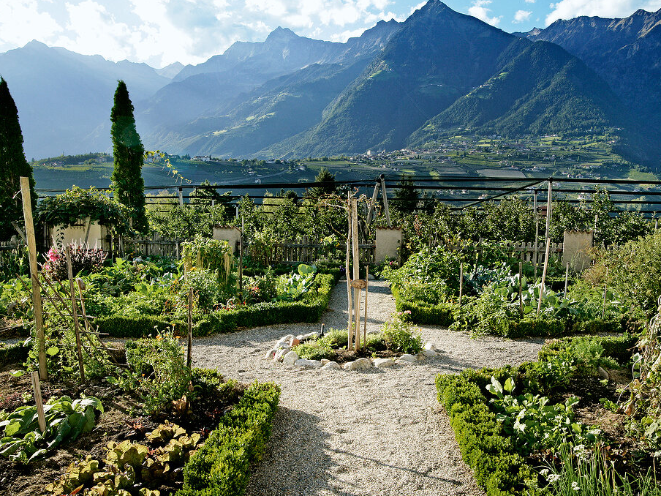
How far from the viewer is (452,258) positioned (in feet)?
28.5

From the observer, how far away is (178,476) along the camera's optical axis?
9.65 ft

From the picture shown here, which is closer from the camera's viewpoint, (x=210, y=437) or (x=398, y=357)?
(x=210, y=437)

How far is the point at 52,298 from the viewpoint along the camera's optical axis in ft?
13.0

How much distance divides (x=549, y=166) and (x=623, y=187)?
19173 millimetres

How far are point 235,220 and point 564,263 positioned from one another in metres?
8.75

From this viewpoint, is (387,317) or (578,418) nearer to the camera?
(578,418)

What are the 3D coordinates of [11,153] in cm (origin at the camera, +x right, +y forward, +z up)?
(-836, 1208, 248)

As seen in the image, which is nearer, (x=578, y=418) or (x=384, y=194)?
(x=578, y=418)

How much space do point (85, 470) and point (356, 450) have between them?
1.85 m

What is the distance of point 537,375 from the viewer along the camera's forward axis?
4280 millimetres

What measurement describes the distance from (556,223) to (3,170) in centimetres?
1491

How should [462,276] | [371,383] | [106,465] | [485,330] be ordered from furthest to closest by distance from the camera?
[462,276]
[485,330]
[371,383]
[106,465]

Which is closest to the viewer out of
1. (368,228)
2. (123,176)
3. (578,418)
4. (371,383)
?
(578,418)

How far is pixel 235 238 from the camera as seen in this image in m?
11.7

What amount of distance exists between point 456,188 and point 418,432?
10658 mm

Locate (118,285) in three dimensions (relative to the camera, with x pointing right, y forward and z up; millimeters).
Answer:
(-3786, 8120, -679)

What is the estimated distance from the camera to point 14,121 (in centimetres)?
1216

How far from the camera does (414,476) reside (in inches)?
122

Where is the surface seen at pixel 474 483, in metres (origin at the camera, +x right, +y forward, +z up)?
(1.01, 3.02, -1.65)

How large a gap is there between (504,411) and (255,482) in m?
2.21

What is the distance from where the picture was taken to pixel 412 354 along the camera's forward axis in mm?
5410

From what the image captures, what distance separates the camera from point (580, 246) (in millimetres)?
10612
